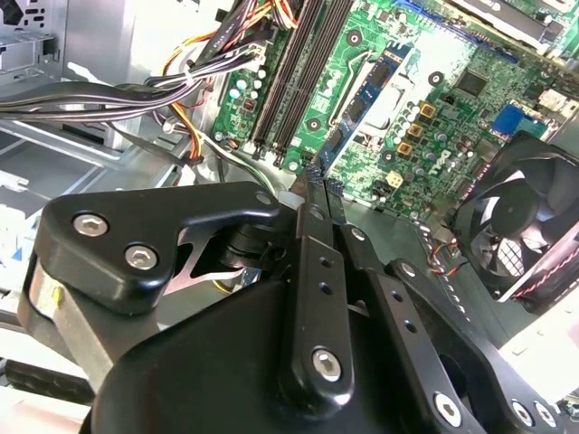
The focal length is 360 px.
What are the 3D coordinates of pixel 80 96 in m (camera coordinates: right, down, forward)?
(-0.117, -0.067, 0.201)

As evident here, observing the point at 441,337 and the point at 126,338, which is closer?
the point at 126,338

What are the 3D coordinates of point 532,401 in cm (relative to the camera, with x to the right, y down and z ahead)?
(5.5, 4.2, 8.0)

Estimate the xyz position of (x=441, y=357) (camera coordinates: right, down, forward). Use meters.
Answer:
(0.042, 0.039, 0.096)

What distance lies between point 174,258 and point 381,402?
5.1cm

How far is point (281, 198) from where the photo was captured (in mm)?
130

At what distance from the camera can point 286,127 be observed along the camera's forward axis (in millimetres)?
309

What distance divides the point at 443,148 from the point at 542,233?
0.124 metres

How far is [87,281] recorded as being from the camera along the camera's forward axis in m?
0.069

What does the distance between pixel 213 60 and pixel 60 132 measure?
0.183 m

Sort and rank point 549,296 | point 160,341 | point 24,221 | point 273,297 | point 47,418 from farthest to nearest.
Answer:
point 47,418 > point 549,296 > point 24,221 > point 273,297 > point 160,341

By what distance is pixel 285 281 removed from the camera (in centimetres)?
9.0

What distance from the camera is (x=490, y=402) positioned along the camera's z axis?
79 mm

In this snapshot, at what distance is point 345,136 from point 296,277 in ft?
0.363

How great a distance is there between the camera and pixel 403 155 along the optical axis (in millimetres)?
323

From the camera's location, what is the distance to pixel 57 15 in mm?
286

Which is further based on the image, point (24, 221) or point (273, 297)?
point (24, 221)

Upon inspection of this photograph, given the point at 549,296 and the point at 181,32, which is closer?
the point at 549,296

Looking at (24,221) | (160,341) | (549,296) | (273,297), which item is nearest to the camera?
(160,341)

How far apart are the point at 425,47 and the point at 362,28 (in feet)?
0.171

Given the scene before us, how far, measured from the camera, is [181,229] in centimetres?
8.6

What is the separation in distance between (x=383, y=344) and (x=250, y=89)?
261 mm

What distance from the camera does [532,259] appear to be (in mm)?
219
